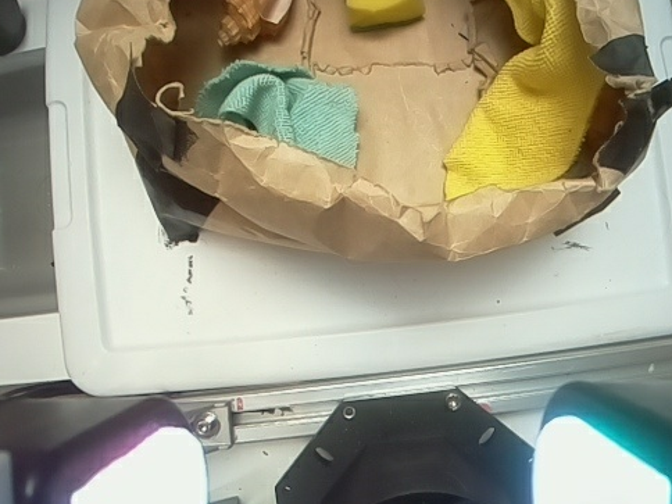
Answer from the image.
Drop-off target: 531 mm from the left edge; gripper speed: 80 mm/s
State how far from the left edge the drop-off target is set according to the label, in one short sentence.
The drop-off target is set at 531 mm from the left edge.
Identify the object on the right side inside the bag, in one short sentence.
It is a yellow textured cloth.
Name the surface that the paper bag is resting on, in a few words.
A white plastic surface
Give me the depth of the point at (x=490, y=389). In meters, please.
0.269 m
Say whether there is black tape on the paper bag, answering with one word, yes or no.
Yes
